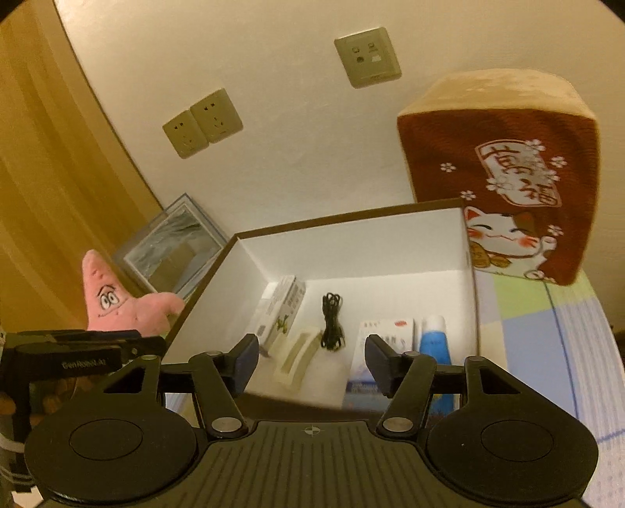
Q: how far between the blue tube located at <431, 340> and the medicine box located at <399, 331>
Report lengths in centimetres.
A: 3.8cm.
Q: Verify: the blue tube located at <431, 340> has smaller depth from the camera than the point at <297, 115>.
A: Yes.
Q: What depth would a depth sensor at the camera report for the point at <70, 169> in centimetres?
A: 41.4cm.
Q: Tell me how far it is between the point at <385, 121> and the point at <297, 115>. Report lengths in centimetres.
A: 15.0cm.
Q: How far do you reckon the point at <234, 485> is from the point at <279, 201> in centimetres?
A: 57.8cm.
